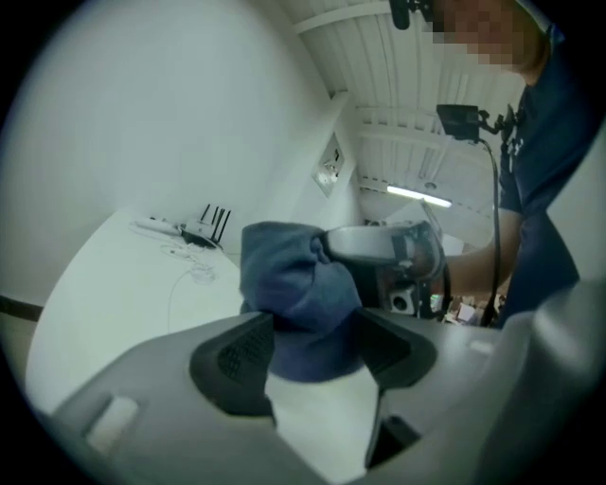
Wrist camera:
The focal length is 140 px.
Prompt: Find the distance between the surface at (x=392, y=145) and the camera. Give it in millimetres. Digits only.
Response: 1786

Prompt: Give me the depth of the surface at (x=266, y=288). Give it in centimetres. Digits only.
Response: 8.2

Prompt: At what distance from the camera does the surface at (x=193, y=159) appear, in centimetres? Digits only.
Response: 65.1

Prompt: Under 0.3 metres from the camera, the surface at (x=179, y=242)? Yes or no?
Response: No

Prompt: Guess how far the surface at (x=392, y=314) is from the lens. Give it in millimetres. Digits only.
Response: 70

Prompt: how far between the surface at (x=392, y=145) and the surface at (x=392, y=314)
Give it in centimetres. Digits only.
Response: 262.2

